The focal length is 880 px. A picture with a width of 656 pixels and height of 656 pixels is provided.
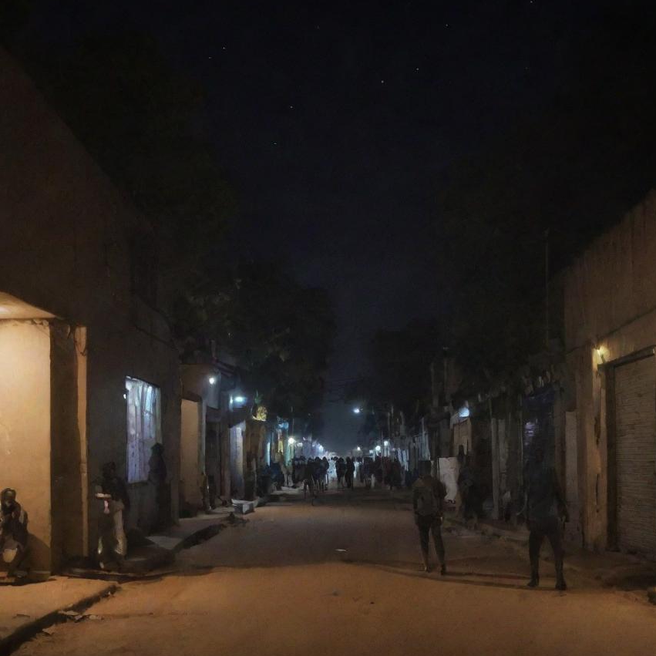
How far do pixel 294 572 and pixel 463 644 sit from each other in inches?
233

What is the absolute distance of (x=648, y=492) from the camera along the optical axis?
13873mm

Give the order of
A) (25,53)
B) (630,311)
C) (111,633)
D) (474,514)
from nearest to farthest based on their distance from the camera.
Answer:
(111,633), (630,311), (25,53), (474,514)

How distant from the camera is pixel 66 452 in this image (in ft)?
44.0

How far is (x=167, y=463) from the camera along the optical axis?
68.7 ft

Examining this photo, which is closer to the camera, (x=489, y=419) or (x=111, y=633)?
(x=111, y=633)

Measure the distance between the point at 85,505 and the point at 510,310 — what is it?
1272cm

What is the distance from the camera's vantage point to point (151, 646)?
337 inches

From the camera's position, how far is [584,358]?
55.5 ft

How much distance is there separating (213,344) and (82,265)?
68.3 ft

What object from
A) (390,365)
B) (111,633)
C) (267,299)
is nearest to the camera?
(111,633)

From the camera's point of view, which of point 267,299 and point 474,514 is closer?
point 474,514

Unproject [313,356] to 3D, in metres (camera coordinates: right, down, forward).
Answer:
(-0.94, 1.84, 56.41)

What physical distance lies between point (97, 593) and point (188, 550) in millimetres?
6853

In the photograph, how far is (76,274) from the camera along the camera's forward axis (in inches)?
528

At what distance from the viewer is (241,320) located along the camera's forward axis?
4586cm

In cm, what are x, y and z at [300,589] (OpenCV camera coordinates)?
(-38, 360, 1197)

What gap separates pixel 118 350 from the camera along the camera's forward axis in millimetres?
15888

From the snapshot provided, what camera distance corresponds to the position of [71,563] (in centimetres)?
1317

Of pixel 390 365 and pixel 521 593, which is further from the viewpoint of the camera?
pixel 390 365

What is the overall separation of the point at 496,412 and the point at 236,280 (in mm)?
13139

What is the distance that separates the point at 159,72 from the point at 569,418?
13.2 m

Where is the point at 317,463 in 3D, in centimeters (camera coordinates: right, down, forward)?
(-48, 646, 4157)
